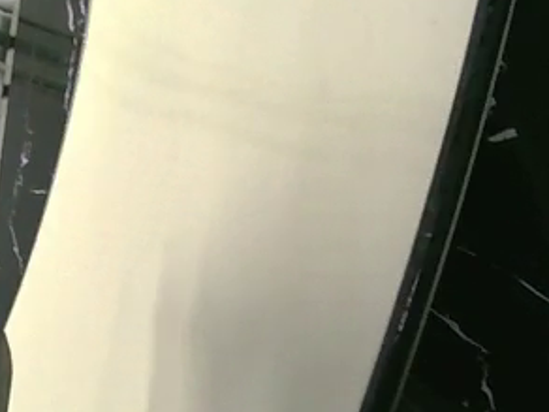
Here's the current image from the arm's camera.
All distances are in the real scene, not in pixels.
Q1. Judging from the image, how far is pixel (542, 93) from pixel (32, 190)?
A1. 9.0 inches

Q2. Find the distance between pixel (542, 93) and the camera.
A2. 6.1 inches

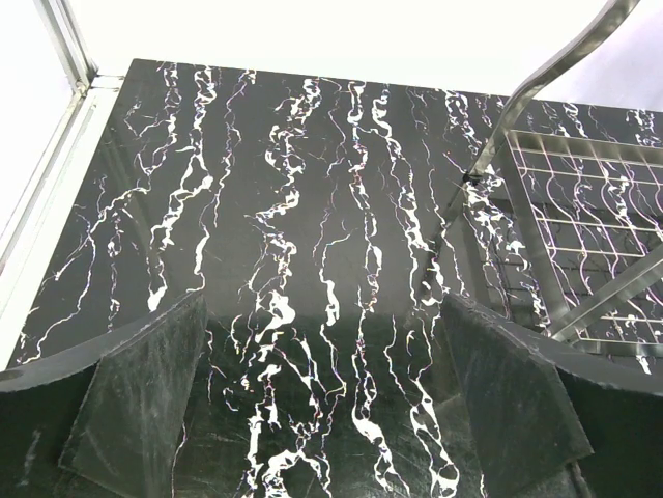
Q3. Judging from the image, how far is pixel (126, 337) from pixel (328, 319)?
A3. 12.7 inches

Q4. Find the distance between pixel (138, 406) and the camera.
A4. 3.8 inches

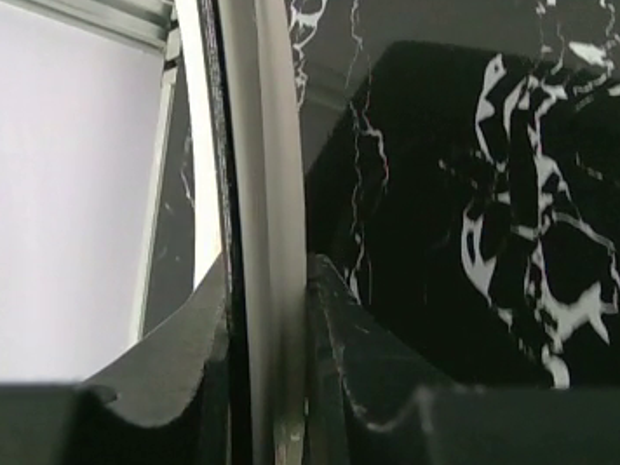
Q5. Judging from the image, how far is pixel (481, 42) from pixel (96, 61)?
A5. 12.1 inches

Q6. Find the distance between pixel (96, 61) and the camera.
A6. 17.8 inches

